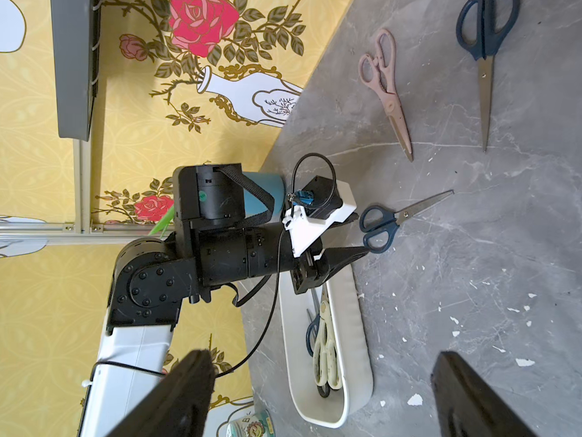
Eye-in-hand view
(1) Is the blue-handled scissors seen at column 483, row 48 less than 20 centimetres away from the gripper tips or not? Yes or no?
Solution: no
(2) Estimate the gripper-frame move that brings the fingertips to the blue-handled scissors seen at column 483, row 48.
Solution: 18.4 centimetres right, 7.7 centimetres up and 31.2 centimetres forward
